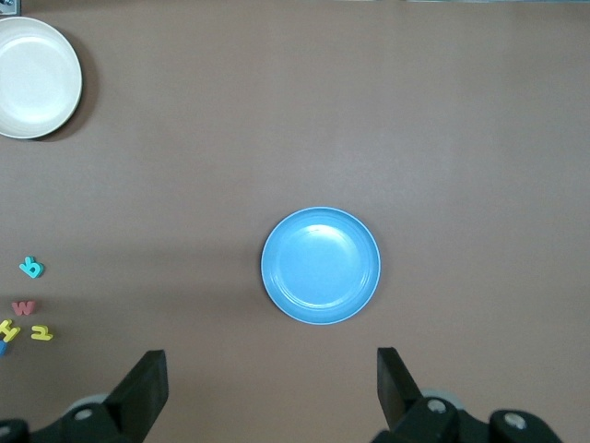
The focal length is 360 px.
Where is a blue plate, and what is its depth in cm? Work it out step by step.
Pixel: (320, 266)
Edge pixels: (261, 265), (381, 265)
Size in pixels = 381 - 261 = 120 px
Actual size ≈ 19.9 cm
Distance from the camera = focal length × actual size / size in pixels = 360 × 19.9 / 120 = 59.7 cm
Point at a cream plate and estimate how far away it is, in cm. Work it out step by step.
Pixel: (37, 77)
Edge pixels: (41, 21), (41, 137)
Size in pixels = 137 - 21 = 116 px
Actual size ≈ 18.9 cm
Distance from the camera = focal length × actual size / size in pixels = 360 × 18.9 / 116 = 58.7 cm
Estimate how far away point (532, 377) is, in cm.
61.7
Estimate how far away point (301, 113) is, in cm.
60.5
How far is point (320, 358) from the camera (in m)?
0.623
